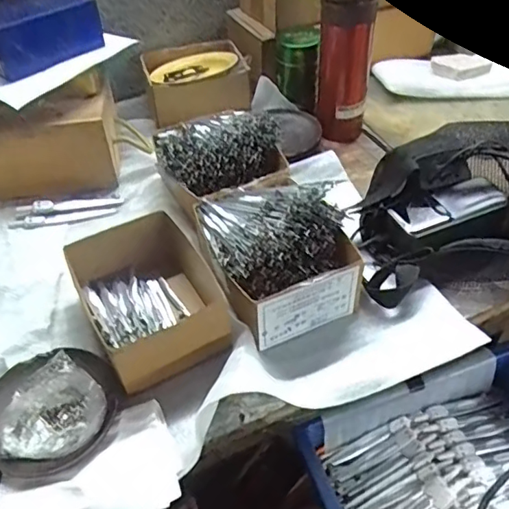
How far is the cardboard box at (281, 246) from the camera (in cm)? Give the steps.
Opposite edges: (237, 189), (280, 344)
Real size ≈ 16.6 cm
Size in pixels = sqrt((280 - 237)^2 + (344 - 189)^2) = 161 px
Focal length ≈ 530 px
Distance from the camera = focal length * real size / size in pixels = 530 * 16.6 / 161 = 54.6 cm
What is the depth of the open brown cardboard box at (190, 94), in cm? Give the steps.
Opposite edges: (147, 92), (250, 68)
Real size ≈ 16.9 cm
Size in pixels = sqrt((250 - 147)^2 + (92 - 68)^2) = 106 px
Distance from the camera = focal length * real size / size in pixels = 530 * 16.9 / 106 = 84.5 cm
